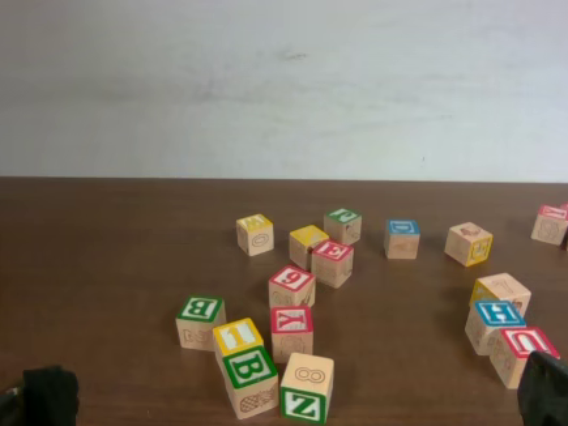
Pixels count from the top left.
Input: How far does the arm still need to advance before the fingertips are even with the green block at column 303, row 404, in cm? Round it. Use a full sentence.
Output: The gripper's remaining advance to be level with the green block at column 303, row 404 is 12cm.
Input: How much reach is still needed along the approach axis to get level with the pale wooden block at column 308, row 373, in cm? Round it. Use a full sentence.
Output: In the pointing direction, the distance still to close between the jaws and the pale wooden block at column 308, row 373 is 14cm.
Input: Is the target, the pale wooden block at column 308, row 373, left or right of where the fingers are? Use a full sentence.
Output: To line up with the pale wooden block at column 308, row 373, the gripper must shift right.
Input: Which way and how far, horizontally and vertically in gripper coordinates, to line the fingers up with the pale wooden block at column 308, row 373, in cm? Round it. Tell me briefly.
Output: Move 2cm right and 13cm down.
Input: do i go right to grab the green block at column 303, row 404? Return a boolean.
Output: True
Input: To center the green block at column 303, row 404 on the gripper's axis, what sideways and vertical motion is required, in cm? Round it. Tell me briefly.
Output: Move 1cm right and 14cm down.
